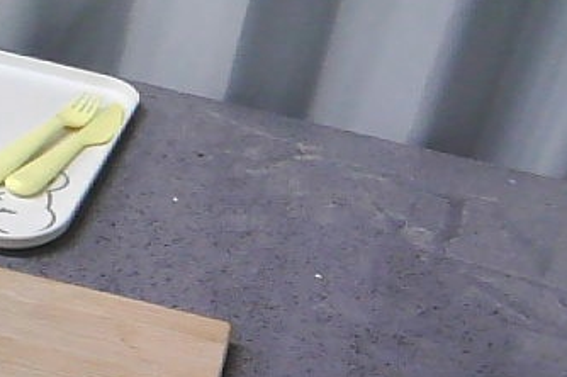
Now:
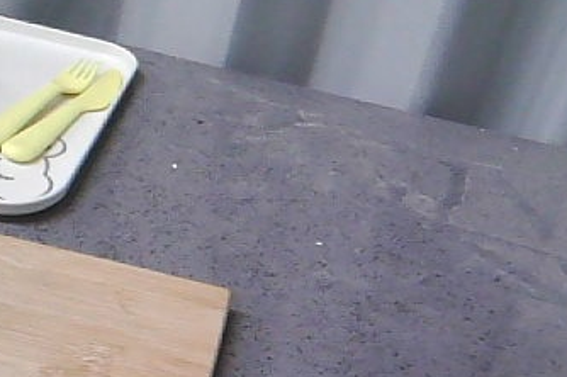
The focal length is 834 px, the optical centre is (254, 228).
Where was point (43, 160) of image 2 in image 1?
[46, 194]
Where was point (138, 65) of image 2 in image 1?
[139, 99]
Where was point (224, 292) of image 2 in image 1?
[225, 325]
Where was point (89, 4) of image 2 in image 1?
[92, 39]
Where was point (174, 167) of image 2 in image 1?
[174, 200]
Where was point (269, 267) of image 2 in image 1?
[268, 300]
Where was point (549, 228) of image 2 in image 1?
[546, 260]
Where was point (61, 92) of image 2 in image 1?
[64, 126]
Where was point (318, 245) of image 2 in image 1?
[317, 278]
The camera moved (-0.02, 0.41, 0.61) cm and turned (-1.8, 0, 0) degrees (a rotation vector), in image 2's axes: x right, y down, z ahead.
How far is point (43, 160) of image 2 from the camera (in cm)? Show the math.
In image 1: (46, 194)
Lens distortion: small
Without the rotation = (46, 194) rotated by (1.8, 0, 0) degrees = (46, 168)
Parallax in y = 168 - 160 = 8 px, too small to triangulate
Estimated depth ≈ 53.0 cm
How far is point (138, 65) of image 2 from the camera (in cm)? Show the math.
In image 1: (139, 99)
Lens distortion: small
Without the rotation = (139, 99) rotated by (1.8, 0, 0) degrees = (138, 72)
Parallax in y = 72 - 65 = 7 px, too small to triangulate
Estimated depth ≈ 69.3 cm
